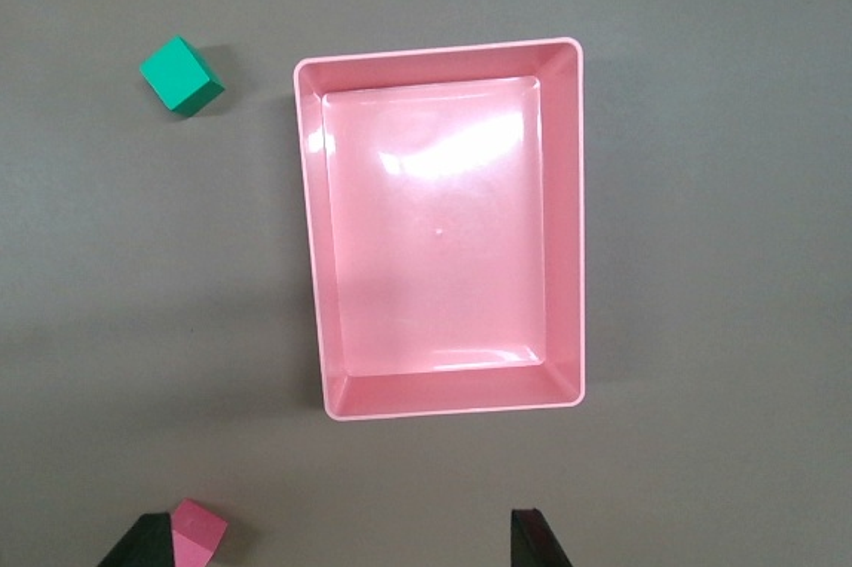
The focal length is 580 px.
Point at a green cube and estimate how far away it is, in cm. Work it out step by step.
Location: (177, 73)
Edge pixels: (158, 96), (203, 60)
Size in pixels = √((203 − 158)² + (96 − 60)²) = 58 px
Physical size ≈ 5.4 cm
Depth = focal length × physical size ÷ size in pixels = 580 × 5.4 ÷ 58 = 54.0 cm
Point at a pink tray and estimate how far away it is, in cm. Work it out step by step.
Location: (441, 155)
Edge pixels: (436, 50), (465, 409)
Size in pixels = √((465 − 436)² + (409 − 50)²) = 360 px
Physical size ≈ 32.4 cm
Depth = focal length × physical size ÷ size in pixels = 580 × 32.4 ÷ 360 = 52.2 cm
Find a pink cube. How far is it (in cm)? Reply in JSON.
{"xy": [196, 529], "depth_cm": 63.3}
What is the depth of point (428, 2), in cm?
55.1
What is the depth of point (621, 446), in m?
0.64
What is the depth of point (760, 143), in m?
0.57
